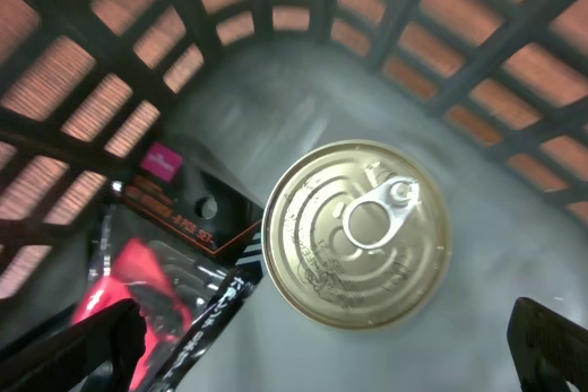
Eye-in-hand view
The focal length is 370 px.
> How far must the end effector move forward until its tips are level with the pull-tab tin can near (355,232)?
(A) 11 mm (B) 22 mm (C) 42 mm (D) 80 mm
D
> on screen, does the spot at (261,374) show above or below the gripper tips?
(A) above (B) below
B
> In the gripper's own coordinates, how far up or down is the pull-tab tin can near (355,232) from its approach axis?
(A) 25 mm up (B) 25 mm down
B
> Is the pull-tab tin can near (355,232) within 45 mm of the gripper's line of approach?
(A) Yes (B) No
A
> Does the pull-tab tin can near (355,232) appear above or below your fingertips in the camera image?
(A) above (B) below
A
